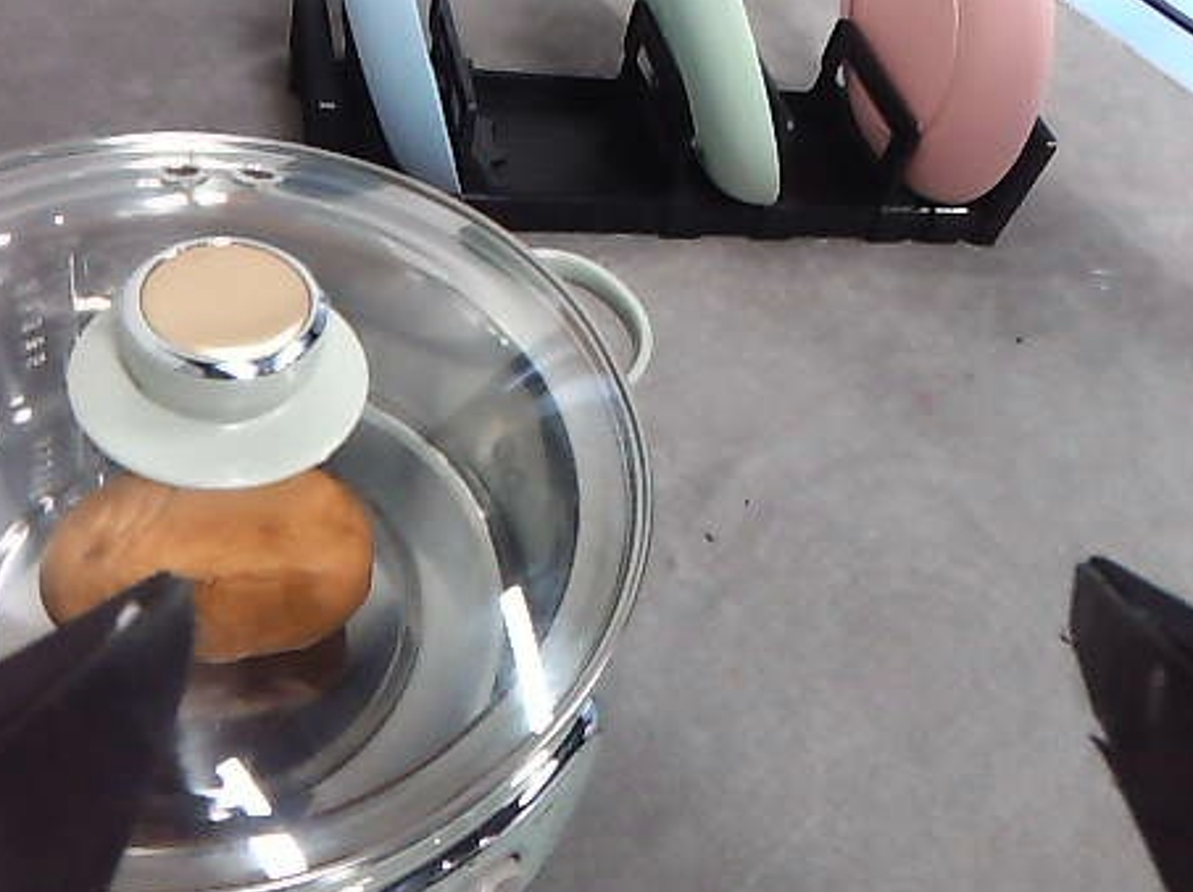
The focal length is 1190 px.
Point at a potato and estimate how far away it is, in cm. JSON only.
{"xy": [275, 559], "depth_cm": 35.2}
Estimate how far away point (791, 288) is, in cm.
65.4
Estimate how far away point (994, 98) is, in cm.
60.7
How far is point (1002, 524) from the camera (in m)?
0.57
